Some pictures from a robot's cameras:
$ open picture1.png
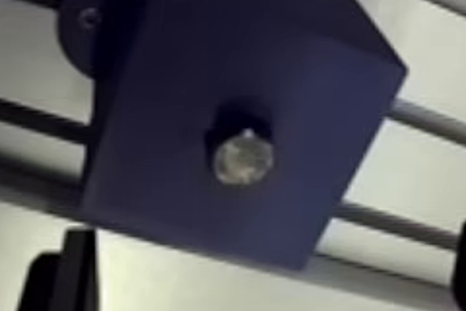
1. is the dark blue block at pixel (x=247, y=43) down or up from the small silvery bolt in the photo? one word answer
up
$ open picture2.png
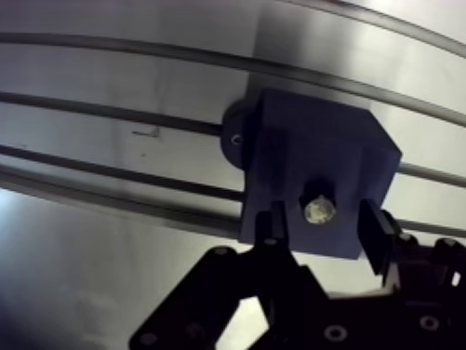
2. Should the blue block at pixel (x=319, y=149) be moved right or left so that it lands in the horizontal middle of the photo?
left
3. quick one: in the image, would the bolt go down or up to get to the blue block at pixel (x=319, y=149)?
up
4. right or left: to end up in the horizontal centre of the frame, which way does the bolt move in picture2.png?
left
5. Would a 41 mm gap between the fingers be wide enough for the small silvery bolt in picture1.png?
yes
